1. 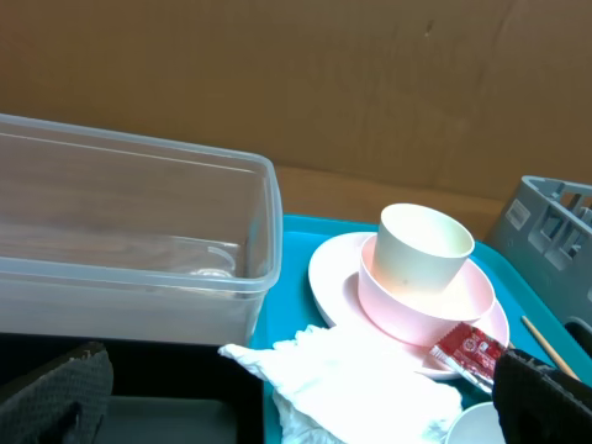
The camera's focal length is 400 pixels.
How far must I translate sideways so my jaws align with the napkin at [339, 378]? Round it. Right by 0.02 metres
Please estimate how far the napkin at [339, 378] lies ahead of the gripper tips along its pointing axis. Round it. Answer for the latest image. 0.11 metres
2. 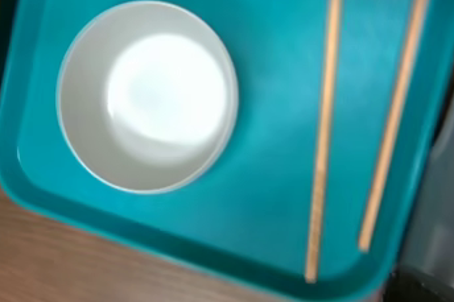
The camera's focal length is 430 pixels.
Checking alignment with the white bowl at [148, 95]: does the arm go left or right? Left
